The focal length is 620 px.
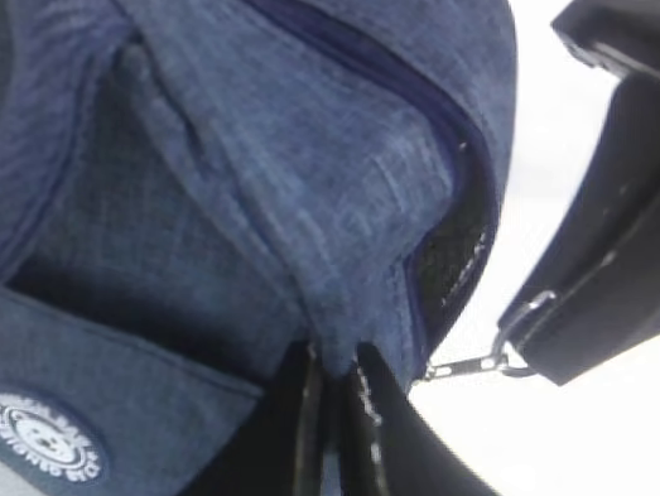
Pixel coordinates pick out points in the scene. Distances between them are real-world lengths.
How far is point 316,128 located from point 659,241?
90 mm

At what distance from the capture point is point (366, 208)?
0.329ft

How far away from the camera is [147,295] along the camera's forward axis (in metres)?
0.120

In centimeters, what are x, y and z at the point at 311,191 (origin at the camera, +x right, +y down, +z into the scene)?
(-0.3, -0.9, 9.5)

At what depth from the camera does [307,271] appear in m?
0.093

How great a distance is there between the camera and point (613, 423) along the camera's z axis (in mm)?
281

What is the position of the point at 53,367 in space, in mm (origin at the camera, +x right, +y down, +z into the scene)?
(-64, 27, 144)

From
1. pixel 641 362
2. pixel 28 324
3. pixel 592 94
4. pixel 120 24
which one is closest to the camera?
pixel 120 24

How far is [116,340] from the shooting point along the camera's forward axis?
0.129 meters

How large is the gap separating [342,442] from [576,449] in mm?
202

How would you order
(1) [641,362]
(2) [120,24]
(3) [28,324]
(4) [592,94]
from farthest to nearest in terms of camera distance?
1. (4) [592,94]
2. (1) [641,362]
3. (3) [28,324]
4. (2) [120,24]

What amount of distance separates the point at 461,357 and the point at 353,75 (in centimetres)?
20.3

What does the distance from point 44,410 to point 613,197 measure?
14.8cm

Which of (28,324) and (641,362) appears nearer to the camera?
(28,324)

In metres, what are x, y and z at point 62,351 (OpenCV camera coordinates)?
(-0.059, 0.023, 0.139)

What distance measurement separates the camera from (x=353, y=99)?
0.346 ft

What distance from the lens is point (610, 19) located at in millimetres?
170

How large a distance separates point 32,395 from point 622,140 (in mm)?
156

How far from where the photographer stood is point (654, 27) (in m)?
0.159

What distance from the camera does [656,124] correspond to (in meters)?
0.143

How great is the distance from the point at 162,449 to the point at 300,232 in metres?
0.081

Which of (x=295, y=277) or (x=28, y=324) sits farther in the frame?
(x=28, y=324)

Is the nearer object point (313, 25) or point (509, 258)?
point (313, 25)
